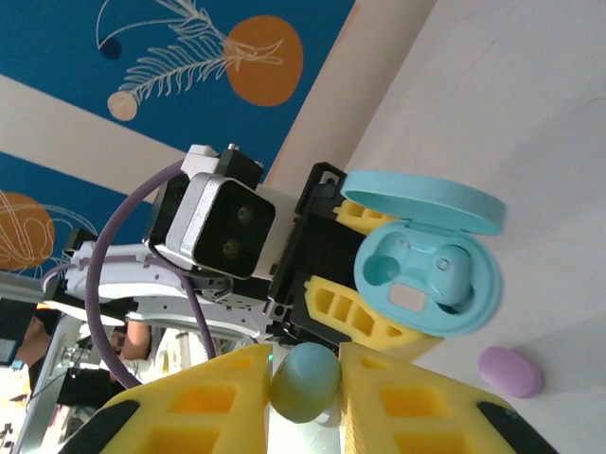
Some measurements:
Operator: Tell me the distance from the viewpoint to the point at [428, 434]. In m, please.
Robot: 0.06 m
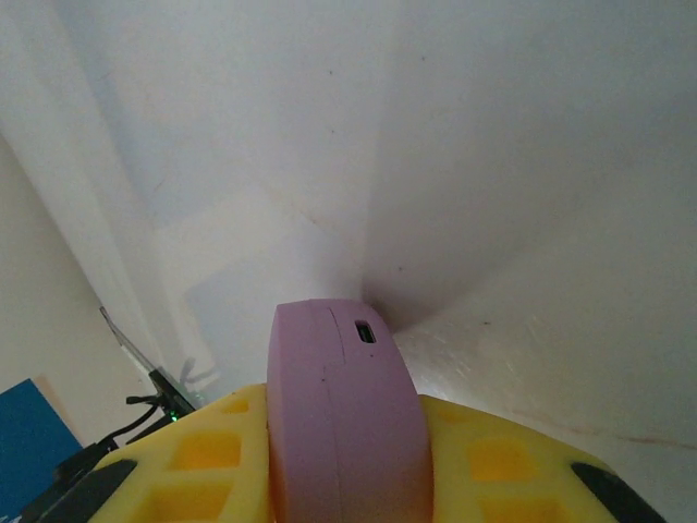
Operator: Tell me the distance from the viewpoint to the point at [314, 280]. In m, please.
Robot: 0.12 m
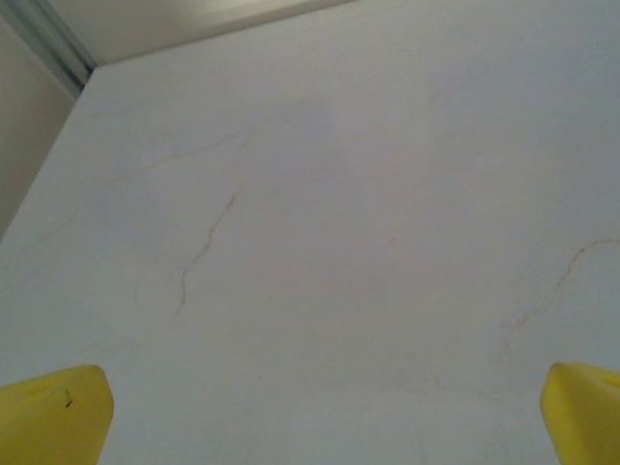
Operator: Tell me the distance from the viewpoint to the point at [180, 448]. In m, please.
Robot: 0.21 m
